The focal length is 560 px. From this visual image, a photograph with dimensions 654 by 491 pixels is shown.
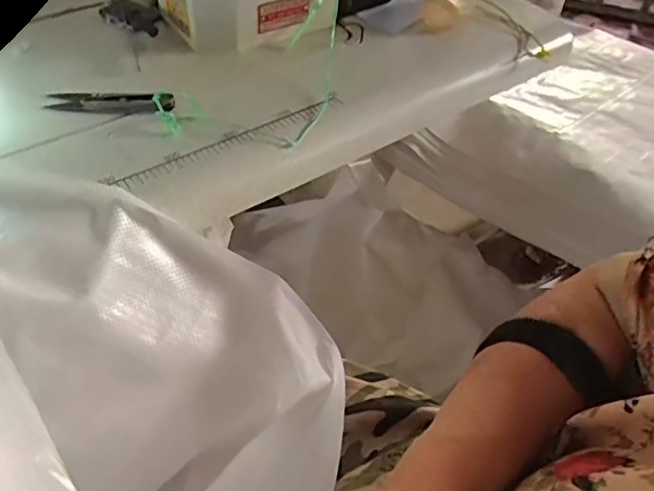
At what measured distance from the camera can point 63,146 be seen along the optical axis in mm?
399

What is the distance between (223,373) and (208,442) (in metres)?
0.055

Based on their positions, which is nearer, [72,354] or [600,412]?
[600,412]

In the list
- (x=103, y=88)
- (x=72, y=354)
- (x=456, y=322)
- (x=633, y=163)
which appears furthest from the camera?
(x=456, y=322)

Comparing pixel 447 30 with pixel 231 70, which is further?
pixel 447 30

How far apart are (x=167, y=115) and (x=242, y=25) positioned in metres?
0.122

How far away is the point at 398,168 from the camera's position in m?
0.783

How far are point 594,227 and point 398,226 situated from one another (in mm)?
293

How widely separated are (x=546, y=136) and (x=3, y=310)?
0.598 metres

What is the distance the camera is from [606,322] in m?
0.286

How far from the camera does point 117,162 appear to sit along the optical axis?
0.399 meters

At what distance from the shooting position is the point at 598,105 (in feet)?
2.298

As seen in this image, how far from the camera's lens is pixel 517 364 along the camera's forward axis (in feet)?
0.929

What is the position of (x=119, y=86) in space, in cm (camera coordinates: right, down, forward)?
(-16.6, -12.7, 44.9)

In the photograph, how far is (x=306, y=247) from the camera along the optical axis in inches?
34.71

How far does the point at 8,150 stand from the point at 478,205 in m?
0.513

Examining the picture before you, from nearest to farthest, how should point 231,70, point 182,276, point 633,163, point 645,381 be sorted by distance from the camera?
point 645,381 → point 182,276 → point 231,70 → point 633,163

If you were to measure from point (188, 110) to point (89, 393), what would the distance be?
218 millimetres

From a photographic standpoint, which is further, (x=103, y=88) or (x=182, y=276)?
(x=103, y=88)

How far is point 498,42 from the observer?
0.527 m

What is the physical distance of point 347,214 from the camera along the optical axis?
0.866 m

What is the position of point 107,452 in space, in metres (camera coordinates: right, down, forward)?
(-0.144, 0.136, 0.368)

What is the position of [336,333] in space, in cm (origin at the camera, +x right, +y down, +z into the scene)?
(1.5, 13.3, 84.9)
